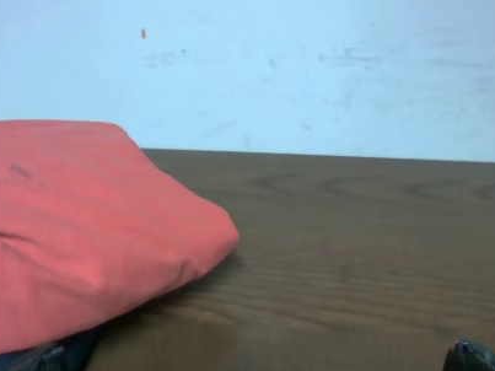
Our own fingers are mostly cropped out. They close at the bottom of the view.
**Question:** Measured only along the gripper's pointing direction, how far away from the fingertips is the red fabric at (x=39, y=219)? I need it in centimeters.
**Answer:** 16.0 cm

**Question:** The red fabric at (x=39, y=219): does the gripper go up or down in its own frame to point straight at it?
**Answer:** down

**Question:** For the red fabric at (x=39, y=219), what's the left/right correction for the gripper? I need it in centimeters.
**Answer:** 14.2 cm to the left

